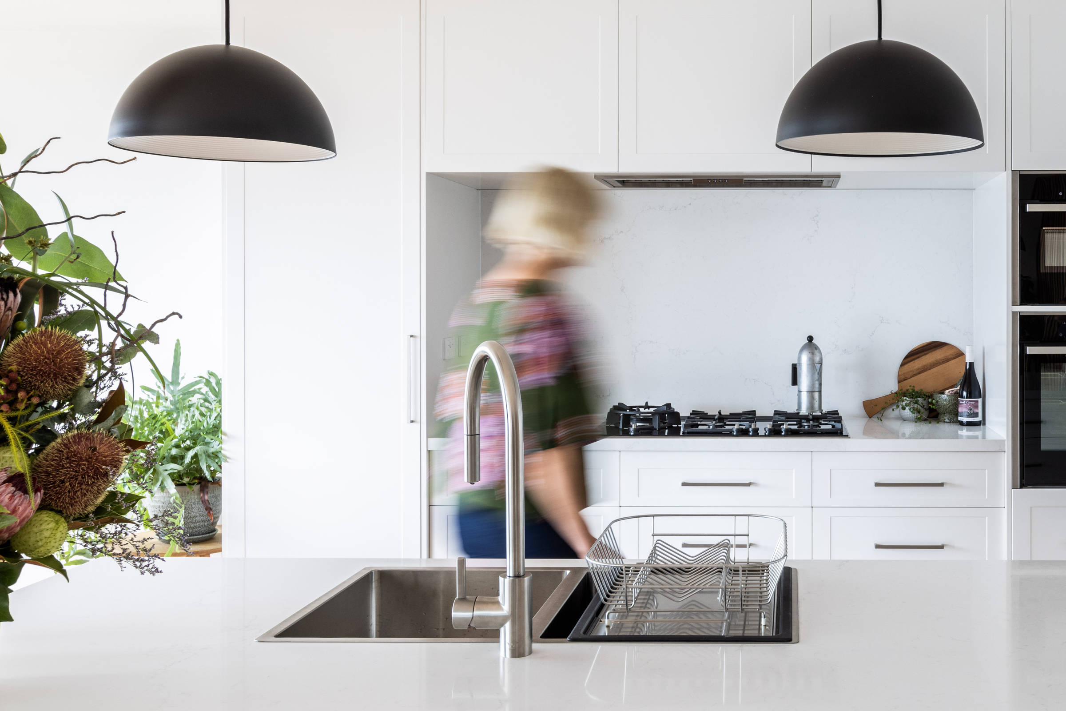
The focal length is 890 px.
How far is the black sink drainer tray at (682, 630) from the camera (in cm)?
122.7
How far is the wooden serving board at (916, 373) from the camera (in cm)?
334.0
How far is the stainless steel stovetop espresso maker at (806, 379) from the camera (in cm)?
325.4
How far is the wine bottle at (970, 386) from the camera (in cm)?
309.6
